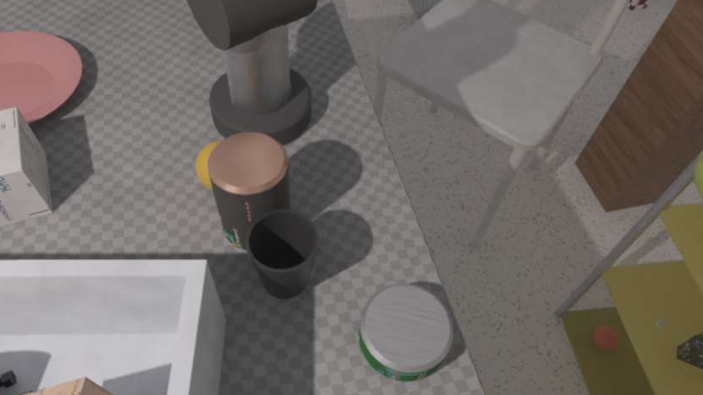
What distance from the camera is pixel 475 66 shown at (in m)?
1.287

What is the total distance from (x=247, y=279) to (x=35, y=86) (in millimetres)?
394

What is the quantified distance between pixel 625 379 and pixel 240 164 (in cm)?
123.4

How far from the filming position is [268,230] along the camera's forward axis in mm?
509

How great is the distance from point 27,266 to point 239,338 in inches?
7.50

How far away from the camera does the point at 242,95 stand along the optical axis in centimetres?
60.4

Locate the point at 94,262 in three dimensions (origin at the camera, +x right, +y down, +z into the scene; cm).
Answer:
(-19.7, 5.0, 40.8)

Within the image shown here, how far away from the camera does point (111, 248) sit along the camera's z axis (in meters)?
0.550

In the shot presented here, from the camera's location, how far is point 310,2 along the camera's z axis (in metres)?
0.531

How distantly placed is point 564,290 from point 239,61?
1.213 meters

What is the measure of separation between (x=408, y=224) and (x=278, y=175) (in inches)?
6.92

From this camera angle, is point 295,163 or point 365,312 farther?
point 295,163

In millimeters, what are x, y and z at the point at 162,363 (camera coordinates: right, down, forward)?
(-171, 150, 483)

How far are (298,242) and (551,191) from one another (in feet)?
4.349

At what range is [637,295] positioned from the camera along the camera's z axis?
3.873ft

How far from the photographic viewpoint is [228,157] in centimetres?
48.9

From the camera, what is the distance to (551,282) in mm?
1481

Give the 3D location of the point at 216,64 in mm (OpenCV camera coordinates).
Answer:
(-184, -181, 722)

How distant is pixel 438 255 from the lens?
1.508 meters
